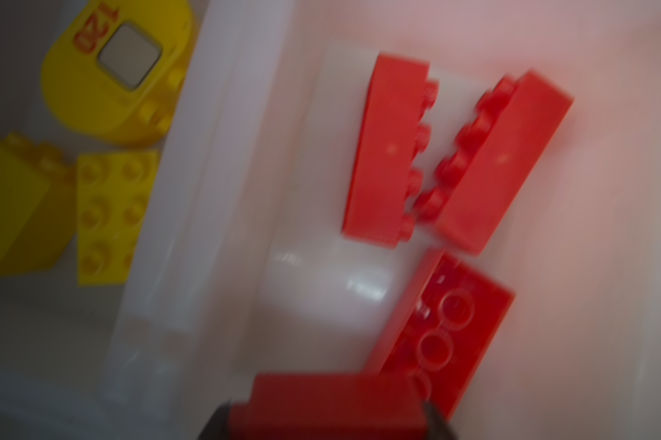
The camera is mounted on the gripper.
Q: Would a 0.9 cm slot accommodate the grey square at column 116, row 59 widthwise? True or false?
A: false
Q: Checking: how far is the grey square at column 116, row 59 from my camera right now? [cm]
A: about 14.2 cm
